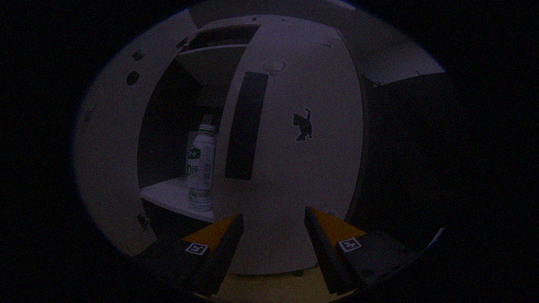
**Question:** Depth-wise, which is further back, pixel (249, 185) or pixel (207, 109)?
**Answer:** Pixel (207, 109).

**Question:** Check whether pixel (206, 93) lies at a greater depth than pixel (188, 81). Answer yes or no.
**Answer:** Yes.

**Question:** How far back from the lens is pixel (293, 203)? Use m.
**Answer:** 0.172 m.

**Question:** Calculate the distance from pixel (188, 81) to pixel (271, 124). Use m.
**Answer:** 0.444 m.

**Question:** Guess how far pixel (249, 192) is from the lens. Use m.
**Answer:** 0.164 m.

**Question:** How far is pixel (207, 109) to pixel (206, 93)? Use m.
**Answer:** 0.095 m.

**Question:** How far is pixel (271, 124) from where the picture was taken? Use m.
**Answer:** 0.162 m.

